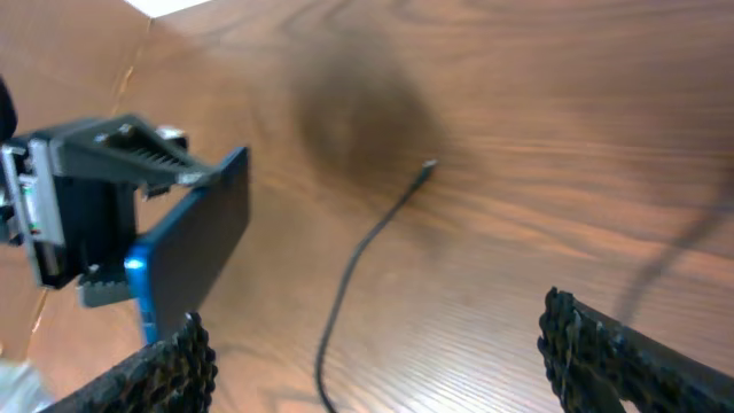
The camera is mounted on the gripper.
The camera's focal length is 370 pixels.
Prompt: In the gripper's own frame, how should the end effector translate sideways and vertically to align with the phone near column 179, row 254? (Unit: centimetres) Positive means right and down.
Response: -9.7, 3.3

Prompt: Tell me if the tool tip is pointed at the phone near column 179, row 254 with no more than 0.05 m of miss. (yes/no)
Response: no

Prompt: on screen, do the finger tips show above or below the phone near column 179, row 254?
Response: below

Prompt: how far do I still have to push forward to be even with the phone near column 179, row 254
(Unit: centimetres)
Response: 9.3

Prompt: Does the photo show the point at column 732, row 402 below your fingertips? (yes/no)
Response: yes

